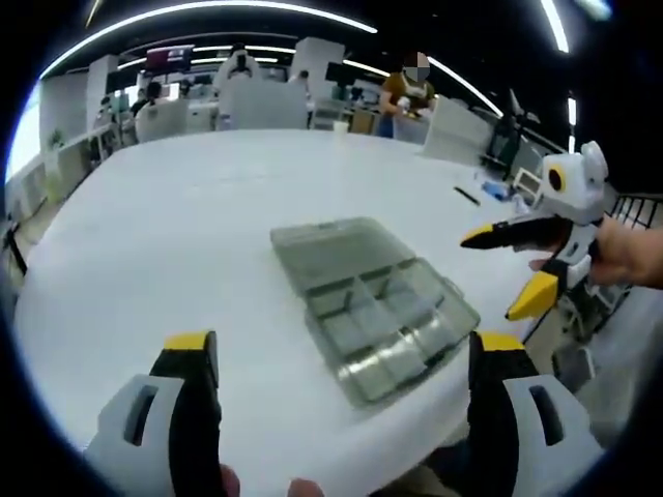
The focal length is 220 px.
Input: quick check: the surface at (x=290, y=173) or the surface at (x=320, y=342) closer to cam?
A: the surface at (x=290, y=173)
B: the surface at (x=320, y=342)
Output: B
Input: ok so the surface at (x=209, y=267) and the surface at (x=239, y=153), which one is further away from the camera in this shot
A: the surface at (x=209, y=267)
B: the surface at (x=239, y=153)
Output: B
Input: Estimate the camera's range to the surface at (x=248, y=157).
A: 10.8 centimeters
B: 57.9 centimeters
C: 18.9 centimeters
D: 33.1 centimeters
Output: B
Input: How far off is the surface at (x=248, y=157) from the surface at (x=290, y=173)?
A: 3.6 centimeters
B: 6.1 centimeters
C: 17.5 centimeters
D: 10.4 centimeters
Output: C
